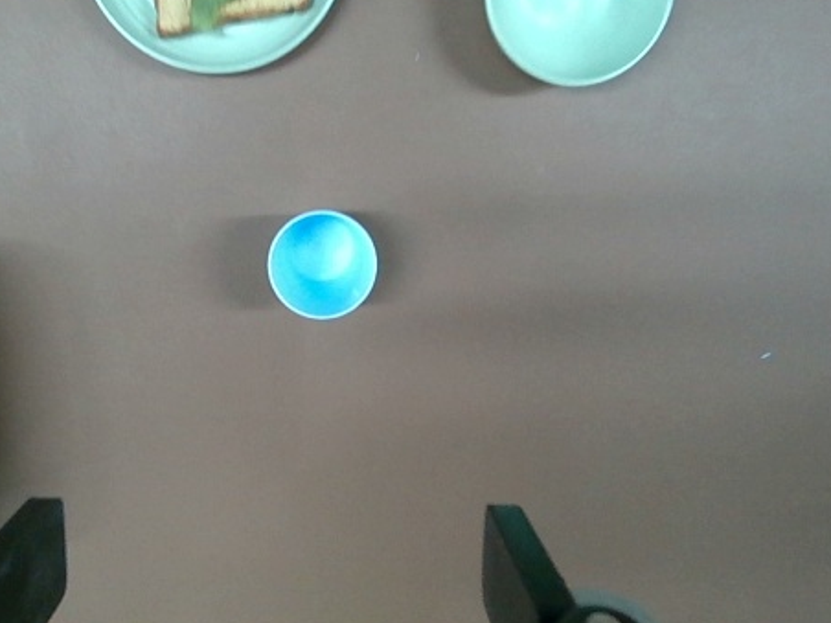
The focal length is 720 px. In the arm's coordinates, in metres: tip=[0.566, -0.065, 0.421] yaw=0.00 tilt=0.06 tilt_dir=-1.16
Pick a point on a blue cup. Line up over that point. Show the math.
Blue cup: pixel (320, 265)
Spot straight below the gripper: (294, 279)
Offset right in the picture ≈ 0.021 m
Offset up in the picture ≈ 0.008 m
Picture right, in the arm's axes = (cos(yaw), sin(yaw)) = (cos(0.00), sin(0.00)) = (1.000, 0.000)
Picture up, in the arm's axes = (-sin(yaw), cos(yaw)) = (0.000, 1.000)
Move = offset right · picture right + offset up · picture up = 0.021 · (1.000, 0.000) + 0.008 · (0.000, 1.000) = (0.021, 0.008) m
Target = tip + move = (0.566, -0.065) + (0.021, 0.008) = (0.587, -0.057) m
Distance to move = √(0.021² + 0.008²) = 0.022 m
Lined up to begin with (within 0.02 m)? 0.022 ≥ 0.02, so no
